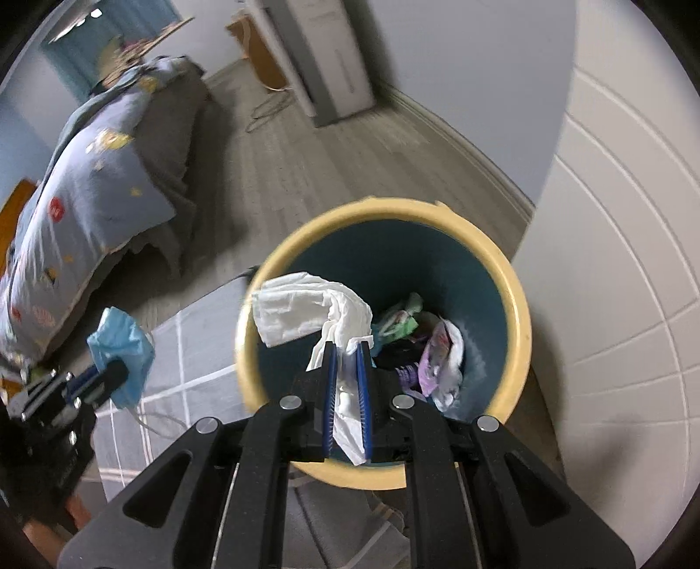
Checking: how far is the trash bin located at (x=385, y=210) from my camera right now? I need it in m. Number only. 0.253
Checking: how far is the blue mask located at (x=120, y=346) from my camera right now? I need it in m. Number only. 0.120
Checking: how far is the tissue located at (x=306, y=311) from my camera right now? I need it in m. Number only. 0.150
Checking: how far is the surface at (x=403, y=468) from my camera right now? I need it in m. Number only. 0.162
